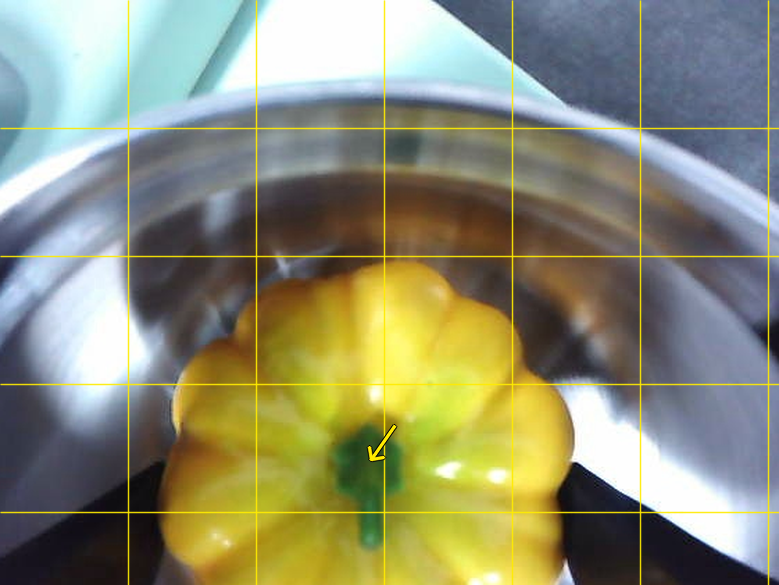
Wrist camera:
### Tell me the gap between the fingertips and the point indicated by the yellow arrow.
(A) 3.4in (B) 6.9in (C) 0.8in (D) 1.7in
C

